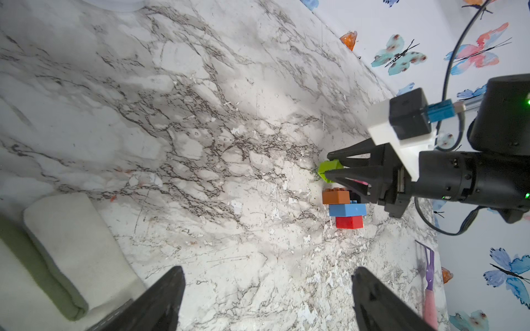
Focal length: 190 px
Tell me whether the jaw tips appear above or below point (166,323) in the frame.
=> Above.
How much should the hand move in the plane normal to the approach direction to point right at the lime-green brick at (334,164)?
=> 9.3 cm to the right and 2.5 cm down.
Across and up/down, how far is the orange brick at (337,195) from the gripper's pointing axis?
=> 11.1 cm to the right and 8.1 cm down.
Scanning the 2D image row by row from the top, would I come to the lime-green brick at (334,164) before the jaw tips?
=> Yes.
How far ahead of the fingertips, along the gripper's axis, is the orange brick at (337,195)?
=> ~18.2 cm.
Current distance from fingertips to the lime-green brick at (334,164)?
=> ~19.7 cm.
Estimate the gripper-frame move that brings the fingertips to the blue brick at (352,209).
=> 14.0 cm to the right, 10.6 cm down and 18.2 cm forward.
